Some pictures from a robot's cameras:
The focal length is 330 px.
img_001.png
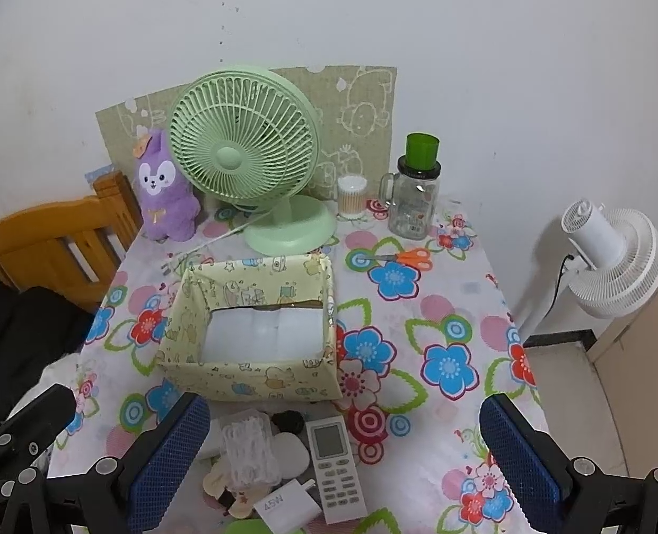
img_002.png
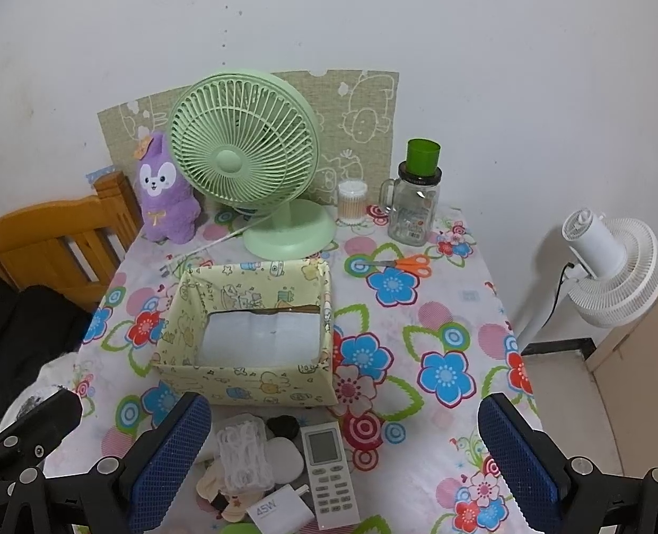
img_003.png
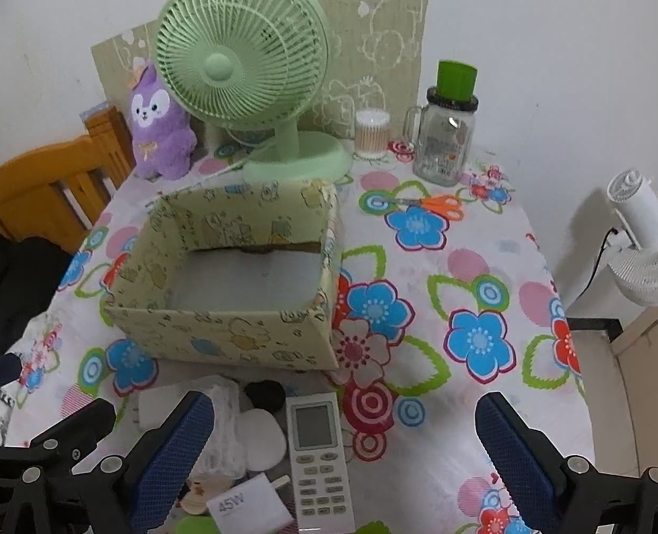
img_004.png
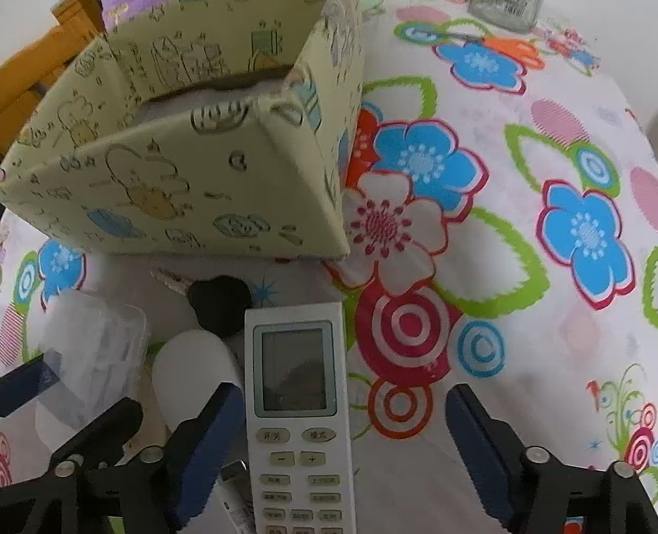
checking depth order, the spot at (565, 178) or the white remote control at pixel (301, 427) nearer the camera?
The white remote control at pixel (301, 427).
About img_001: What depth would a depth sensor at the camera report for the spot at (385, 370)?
Roughly 16 inches.
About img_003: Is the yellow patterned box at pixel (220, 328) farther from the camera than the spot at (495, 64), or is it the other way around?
The spot at (495, 64).
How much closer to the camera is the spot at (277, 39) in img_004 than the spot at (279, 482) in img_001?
4 inches.
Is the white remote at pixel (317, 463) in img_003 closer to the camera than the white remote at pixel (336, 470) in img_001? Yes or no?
Yes.
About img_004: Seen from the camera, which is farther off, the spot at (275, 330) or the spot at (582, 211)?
The spot at (582, 211).
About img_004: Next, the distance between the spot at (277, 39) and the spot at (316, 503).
Roughly 10 inches.
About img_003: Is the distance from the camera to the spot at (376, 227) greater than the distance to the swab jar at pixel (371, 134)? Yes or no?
No.
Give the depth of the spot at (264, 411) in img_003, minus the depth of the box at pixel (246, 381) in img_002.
-2 inches.
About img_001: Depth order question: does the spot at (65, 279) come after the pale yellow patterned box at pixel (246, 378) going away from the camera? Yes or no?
Yes.
